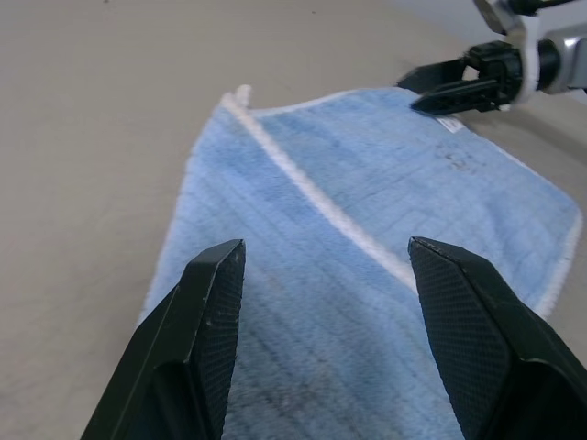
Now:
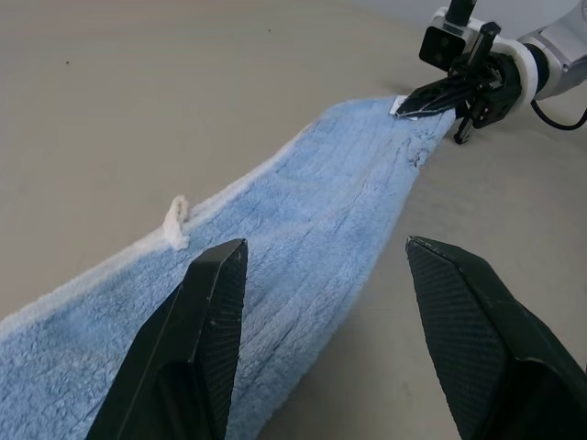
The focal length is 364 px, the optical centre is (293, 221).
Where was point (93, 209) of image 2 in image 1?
[121, 149]
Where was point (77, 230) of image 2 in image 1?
[103, 167]
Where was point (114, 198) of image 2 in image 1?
[144, 142]
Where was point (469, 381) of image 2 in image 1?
on the gripper
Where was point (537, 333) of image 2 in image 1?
on the gripper
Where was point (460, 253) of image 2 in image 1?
on the gripper
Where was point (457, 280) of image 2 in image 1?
on the gripper
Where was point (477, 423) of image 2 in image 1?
on the gripper
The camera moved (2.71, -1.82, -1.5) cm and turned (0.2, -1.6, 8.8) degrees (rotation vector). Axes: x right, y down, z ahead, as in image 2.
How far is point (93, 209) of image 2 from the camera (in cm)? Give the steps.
Same point in image 1: (121, 149)
Lens distortion: small
Without the rotation = (121, 149) rotated by (-0.2, 1.6, -8.8) degrees = (125, 177)
Shift in x = 125 - 93 = 32 px
Pixels from centre = 125 - 293 = -168 px
Depth = (focal length × move right - pixels from centre × move ahead) / shift = (364 × 2.71 - (-168) × (-1.5)) / 32 = (986.44 - 252) / 32 = 734.44 / 32 = 23.0 cm
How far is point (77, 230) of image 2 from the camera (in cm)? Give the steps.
Same point in image 1: (103, 167)
Lens distortion: small
Without the rotation = (103, 167) rotated by (-0.2, 1.6, -8.8) degrees = (110, 198)
Shift in x = 110 - 77 = 33 px
Pixels from centre = 110 - 293 = -183 px
Depth = (focal length × move right - pixels from centre × move ahead) / shift = (364 × 2.71 - (-183) × (-1.5)) / 33 = (986.44 - 274.5) / 33 = 711.94 / 33 = 21.6 cm
